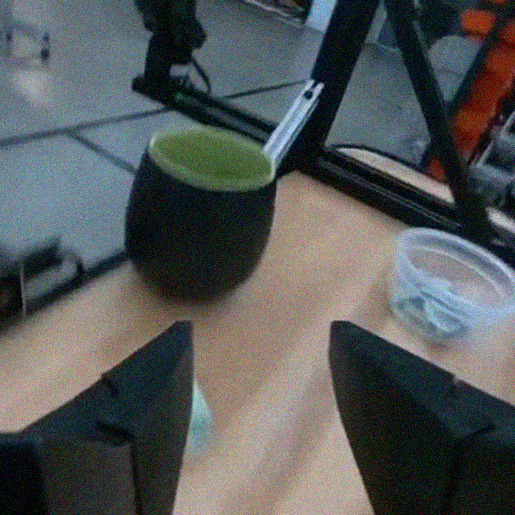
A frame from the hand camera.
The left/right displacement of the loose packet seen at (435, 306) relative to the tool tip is 16 centimeters to the right.
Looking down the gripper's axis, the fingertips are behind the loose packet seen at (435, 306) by 23 centimeters.
